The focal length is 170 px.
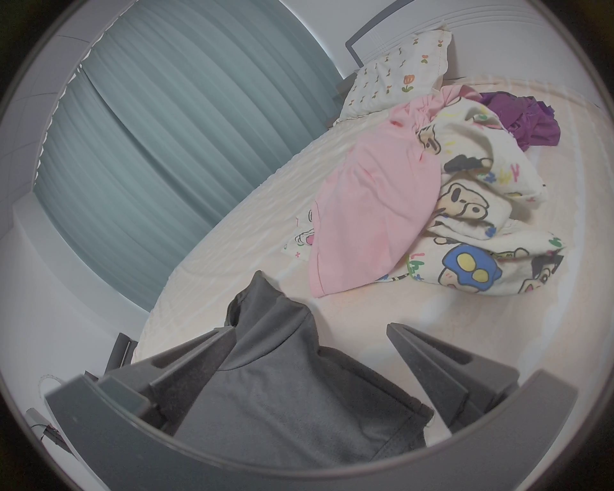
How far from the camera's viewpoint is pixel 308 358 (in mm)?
114

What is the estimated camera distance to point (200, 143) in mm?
991

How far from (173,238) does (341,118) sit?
5.506 feet

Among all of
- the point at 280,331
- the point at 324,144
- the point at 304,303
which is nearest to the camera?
the point at 280,331

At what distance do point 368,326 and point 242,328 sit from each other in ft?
0.484

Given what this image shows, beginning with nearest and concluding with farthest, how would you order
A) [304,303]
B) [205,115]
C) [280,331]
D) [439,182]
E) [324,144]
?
[439,182] < [280,331] < [304,303] < [324,144] < [205,115]

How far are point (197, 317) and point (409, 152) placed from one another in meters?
0.451

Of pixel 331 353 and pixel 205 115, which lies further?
pixel 205 115

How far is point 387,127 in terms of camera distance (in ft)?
0.520

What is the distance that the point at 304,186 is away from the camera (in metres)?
0.423

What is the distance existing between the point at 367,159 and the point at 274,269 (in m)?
0.196

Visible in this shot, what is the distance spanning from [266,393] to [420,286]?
157 mm

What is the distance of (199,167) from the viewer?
1081mm

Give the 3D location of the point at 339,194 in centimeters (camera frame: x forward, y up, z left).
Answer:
(16.8, 5.3, -3.5)

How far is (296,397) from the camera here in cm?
9.6

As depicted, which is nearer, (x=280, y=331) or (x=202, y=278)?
(x=280, y=331)

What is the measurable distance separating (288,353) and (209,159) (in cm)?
141.3

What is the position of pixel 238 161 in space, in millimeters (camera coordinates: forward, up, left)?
(1144, 651, 528)

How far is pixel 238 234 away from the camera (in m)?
0.519

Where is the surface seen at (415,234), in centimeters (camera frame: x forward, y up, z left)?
(10.2, 0.8, -7.5)

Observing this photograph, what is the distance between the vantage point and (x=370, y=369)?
0.308 feet

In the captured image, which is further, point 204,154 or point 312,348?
point 204,154

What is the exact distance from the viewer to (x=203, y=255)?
66.7cm
